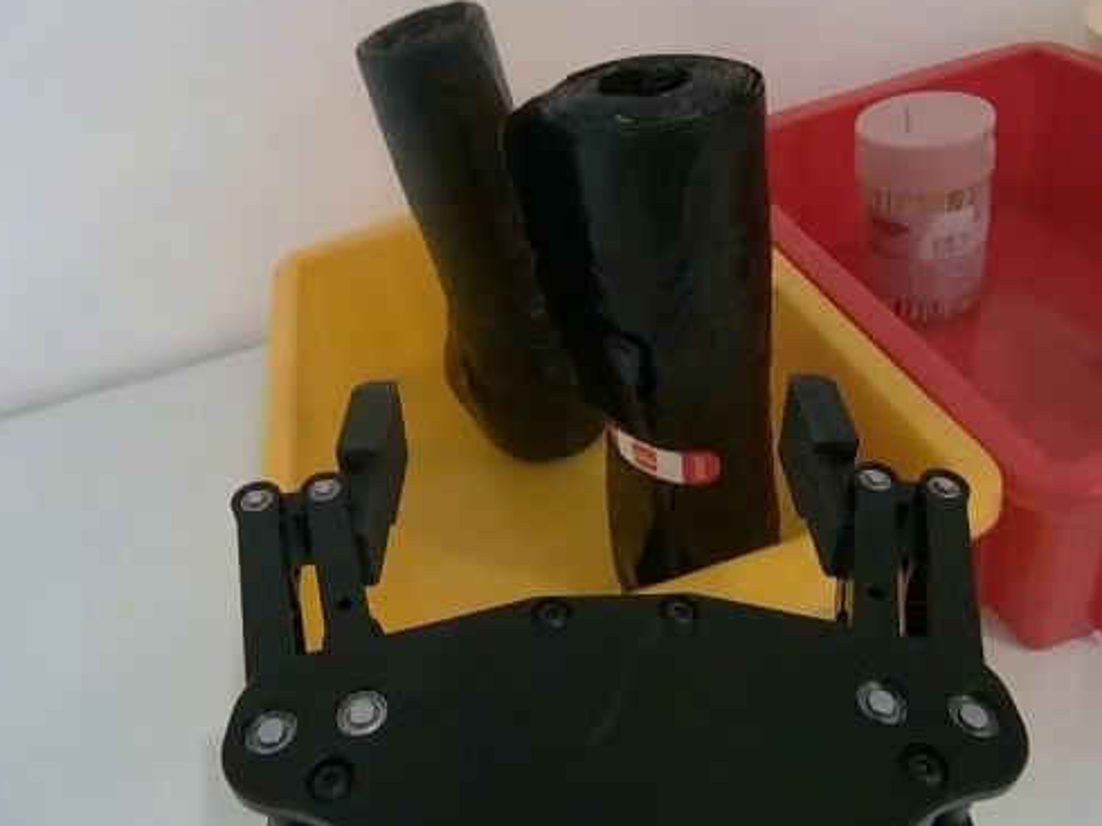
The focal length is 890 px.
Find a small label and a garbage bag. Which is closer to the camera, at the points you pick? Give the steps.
Small label: pixel (671, 460), depth ~ 22.8 cm
Garbage bag: pixel (657, 239), depth ~ 18.9 cm
Comparison: 18.9 < 22.8
Closer to the camera: garbage bag
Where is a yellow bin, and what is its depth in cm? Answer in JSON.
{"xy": [466, 521], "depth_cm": 34.1}
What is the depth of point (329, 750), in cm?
9.9
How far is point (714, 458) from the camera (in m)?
0.23
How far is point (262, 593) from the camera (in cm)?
13.5
